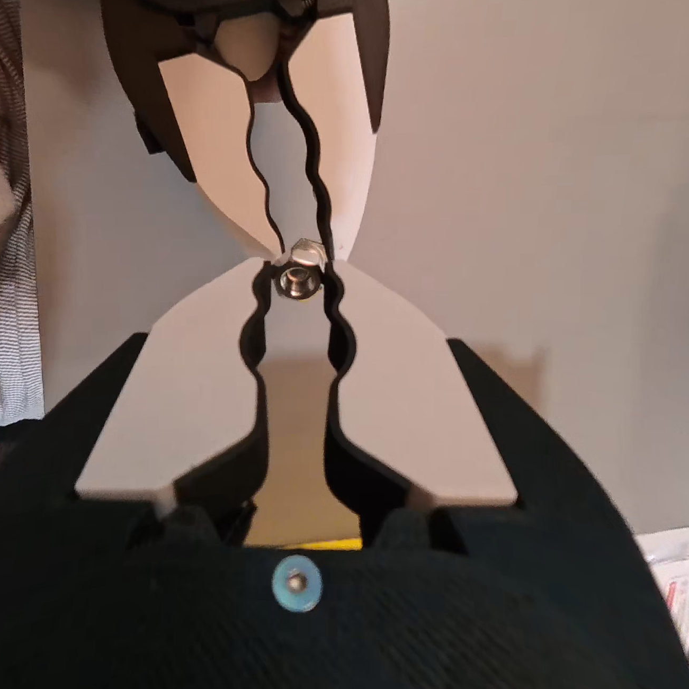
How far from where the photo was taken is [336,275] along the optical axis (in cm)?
11.9

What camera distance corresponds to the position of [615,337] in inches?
13.92

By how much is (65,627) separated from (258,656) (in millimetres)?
21

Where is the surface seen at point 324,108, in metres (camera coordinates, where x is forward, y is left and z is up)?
(0.143, 0.008, 0.085)

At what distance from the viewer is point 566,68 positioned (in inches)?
11.02

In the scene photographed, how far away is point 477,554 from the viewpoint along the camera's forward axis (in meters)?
0.064

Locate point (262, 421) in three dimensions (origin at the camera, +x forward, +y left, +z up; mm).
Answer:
(77, 15, -13)

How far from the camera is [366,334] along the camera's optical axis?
9.8 cm

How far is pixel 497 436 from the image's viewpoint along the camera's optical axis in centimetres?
8.0

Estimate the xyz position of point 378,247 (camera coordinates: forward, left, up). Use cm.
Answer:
(28.3, -2.1, 6.7)

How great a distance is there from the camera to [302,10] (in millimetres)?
126

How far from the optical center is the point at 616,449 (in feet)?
1.267

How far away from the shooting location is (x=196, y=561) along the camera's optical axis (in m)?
0.055

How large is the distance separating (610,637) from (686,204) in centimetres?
38.1

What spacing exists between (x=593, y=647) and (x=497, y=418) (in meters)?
0.035
